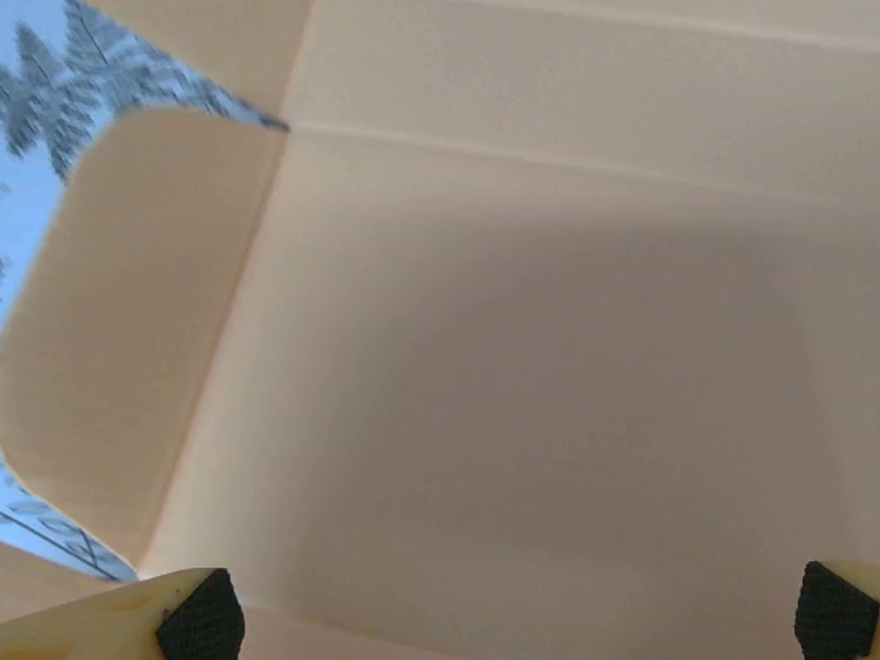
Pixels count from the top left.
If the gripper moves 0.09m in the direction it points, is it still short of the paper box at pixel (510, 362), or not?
no
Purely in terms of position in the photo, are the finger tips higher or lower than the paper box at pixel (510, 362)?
lower
